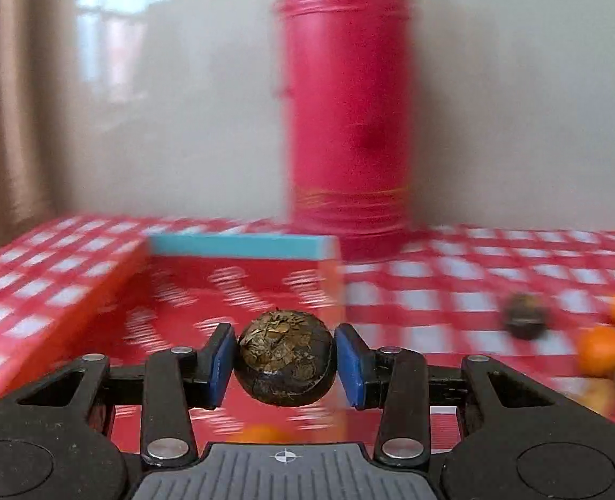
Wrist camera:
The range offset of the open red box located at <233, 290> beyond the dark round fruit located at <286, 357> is 9.1 in.
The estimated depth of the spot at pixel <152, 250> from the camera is 13.5 in.
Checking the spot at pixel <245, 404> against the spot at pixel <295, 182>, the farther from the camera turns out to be the spot at pixel <295, 182>.
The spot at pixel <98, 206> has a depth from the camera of 23.9 in.
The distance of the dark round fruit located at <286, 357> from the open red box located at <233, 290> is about 9.4 in.
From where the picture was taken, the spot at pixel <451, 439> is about 7.9 in away.
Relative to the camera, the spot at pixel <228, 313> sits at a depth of 12.8 in.
